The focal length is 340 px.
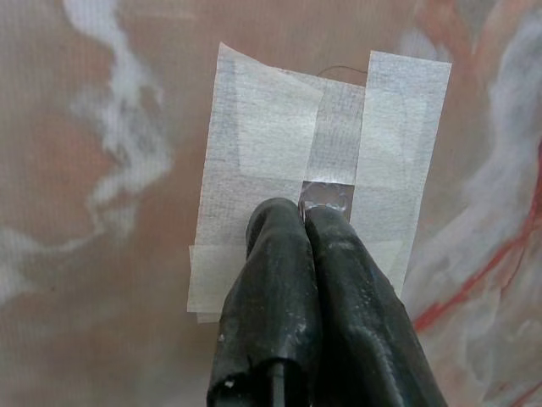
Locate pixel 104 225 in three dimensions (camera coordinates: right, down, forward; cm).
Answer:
(-5.2, 0.9, 10.7)

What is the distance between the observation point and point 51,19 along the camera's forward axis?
8.5 cm

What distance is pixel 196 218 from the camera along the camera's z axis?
0.115 metres

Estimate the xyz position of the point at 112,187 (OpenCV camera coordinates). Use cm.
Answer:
(-4.8, -0.2, 10.4)

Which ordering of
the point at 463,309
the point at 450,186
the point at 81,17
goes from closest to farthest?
the point at 81,17, the point at 450,186, the point at 463,309

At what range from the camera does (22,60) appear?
0.281ft

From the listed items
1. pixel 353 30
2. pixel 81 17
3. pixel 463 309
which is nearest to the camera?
pixel 81 17

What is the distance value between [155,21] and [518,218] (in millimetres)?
189

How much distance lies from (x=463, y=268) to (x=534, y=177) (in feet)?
0.184

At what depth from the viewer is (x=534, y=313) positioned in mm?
219

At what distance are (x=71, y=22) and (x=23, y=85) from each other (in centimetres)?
2.0

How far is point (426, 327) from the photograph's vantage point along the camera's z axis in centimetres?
18.4

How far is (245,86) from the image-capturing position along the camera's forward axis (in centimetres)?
10.5

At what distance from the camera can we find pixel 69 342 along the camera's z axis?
11.8 centimetres

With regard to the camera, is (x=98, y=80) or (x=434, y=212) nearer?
(x=98, y=80)

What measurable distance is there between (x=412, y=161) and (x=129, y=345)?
128 millimetres

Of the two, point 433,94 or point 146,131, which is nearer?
point 146,131

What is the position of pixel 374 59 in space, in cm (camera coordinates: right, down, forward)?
(3.5, -4.6, 11.5)

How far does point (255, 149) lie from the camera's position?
11.2 cm

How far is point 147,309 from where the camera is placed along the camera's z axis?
122 mm

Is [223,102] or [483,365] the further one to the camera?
[483,365]

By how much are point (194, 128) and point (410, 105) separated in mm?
79

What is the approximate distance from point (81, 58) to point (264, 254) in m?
0.071
